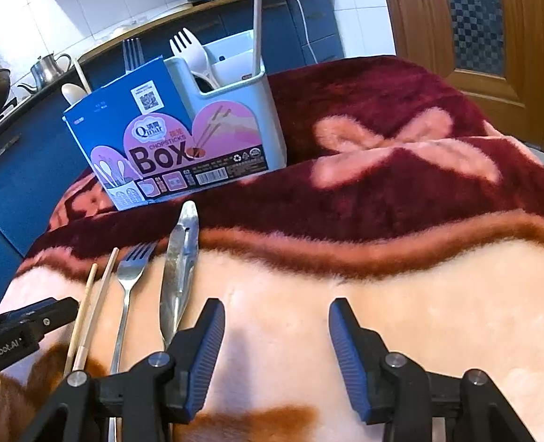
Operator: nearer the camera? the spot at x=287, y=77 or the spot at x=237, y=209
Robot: spot at x=237, y=209
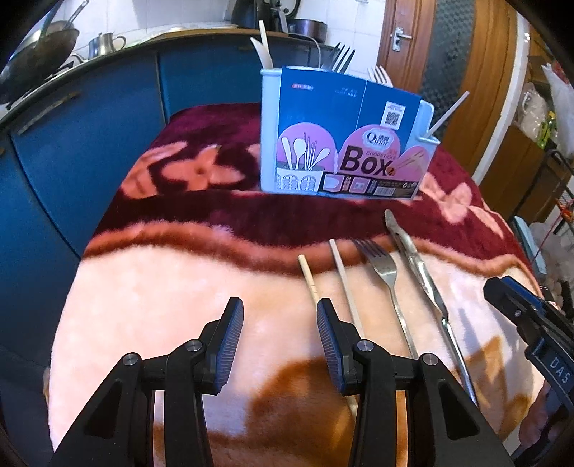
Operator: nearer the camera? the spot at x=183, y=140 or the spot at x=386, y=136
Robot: spot at x=386, y=136
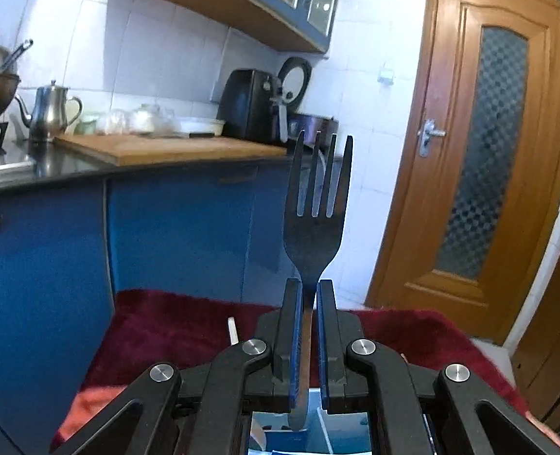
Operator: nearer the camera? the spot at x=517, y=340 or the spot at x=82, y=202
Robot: spot at x=82, y=202
